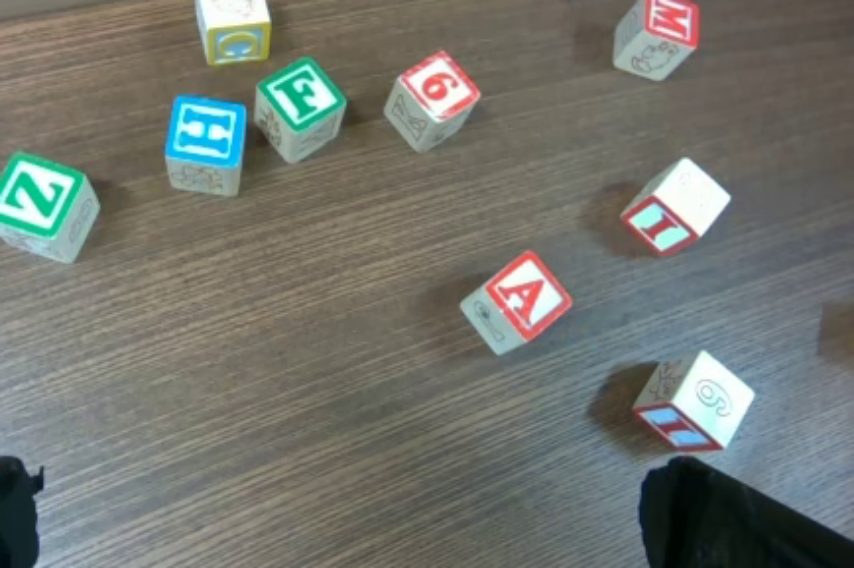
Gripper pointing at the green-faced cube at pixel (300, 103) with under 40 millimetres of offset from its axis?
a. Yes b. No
a
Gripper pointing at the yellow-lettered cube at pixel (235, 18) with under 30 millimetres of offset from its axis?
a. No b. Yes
a
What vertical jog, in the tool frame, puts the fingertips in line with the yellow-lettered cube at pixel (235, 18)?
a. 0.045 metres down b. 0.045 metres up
b
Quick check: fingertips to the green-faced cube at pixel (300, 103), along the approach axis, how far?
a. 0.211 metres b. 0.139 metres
a
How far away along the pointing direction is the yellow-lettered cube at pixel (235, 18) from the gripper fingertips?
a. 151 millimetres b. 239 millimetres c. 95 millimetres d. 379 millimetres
b
